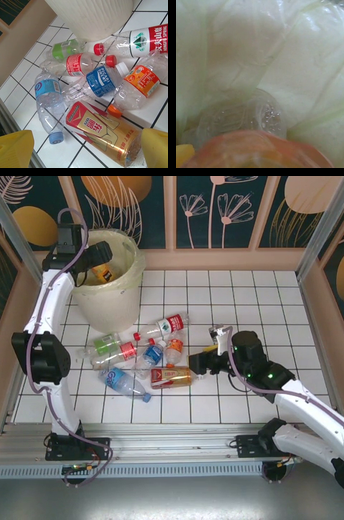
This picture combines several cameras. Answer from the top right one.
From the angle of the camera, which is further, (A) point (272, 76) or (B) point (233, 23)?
(A) point (272, 76)

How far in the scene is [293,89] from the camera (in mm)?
190

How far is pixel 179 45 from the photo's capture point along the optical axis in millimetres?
135

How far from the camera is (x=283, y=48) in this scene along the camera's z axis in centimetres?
16.0

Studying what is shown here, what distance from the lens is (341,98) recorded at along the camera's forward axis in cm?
17.5

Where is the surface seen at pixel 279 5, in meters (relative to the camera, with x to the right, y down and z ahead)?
(0.013, -0.052, 0.128)

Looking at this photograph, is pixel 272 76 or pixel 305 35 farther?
pixel 272 76

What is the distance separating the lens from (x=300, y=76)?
17.9 centimetres

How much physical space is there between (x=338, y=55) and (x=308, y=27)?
34 mm

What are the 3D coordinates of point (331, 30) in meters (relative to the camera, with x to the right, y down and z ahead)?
(0.052, -0.038, 0.136)

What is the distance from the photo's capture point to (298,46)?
15.6 centimetres

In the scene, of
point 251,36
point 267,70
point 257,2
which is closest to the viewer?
point 257,2

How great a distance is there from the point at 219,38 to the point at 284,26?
4.9cm

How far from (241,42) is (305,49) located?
5.2 cm

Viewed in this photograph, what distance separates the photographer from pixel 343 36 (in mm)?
137

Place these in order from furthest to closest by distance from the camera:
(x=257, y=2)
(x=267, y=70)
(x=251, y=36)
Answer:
(x=267, y=70) → (x=251, y=36) → (x=257, y=2)

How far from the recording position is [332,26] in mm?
134

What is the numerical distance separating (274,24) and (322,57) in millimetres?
49

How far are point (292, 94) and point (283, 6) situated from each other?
0.302ft

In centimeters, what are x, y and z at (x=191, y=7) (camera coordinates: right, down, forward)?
(-4.0, -4.5, 11.5)

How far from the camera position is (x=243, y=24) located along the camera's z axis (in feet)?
0.456

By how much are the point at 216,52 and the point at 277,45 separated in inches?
1.95

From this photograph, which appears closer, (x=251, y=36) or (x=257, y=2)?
(x=257, y=2)
